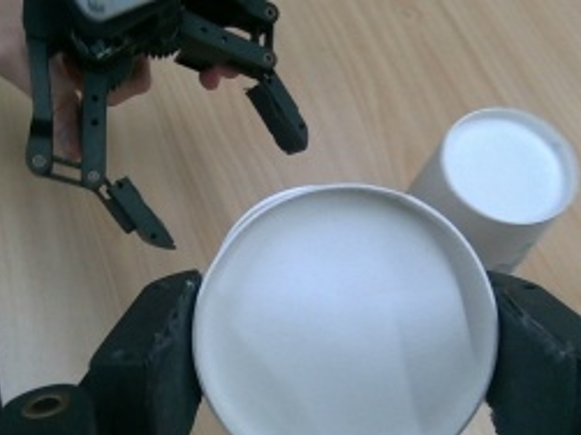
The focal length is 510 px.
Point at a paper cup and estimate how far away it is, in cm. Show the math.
Location: (346, 329)
Opposite edges: (193, 335), (496, 335)
Size in the image = 496 - 193 = 303 px
Physical size ~ 5.3 cm
Distance from the camera = focal length * physical size / size in the image = 510 * 5.3 / 303 = 8.9 cm
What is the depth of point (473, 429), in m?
0.328
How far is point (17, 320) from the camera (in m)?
0.346
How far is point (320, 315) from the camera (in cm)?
8.9
